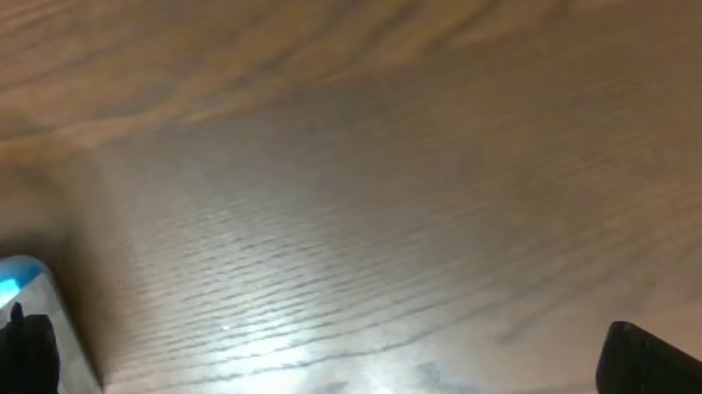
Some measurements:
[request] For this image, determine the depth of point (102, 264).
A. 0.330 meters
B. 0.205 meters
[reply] A. 0.330 meters
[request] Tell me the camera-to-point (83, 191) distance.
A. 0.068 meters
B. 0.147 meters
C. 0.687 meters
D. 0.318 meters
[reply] D. 0.318 meters
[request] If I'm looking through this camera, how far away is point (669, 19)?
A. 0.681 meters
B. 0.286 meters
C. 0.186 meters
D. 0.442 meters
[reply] B. 0.286 meters
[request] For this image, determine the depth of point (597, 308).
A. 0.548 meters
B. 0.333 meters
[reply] B. 0.333 meters
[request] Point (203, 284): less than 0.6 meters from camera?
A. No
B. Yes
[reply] B. Yes
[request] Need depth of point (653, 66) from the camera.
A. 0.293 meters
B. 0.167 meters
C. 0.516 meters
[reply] A. 0.293 meters
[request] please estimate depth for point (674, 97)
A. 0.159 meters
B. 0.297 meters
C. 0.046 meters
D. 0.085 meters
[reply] B. 0.297 meters
